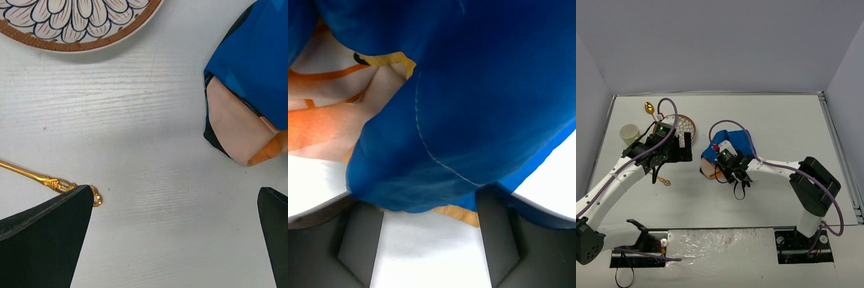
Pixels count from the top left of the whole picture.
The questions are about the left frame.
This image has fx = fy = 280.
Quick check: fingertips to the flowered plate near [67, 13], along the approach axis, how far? about 0.20 meters
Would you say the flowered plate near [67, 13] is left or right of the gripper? left
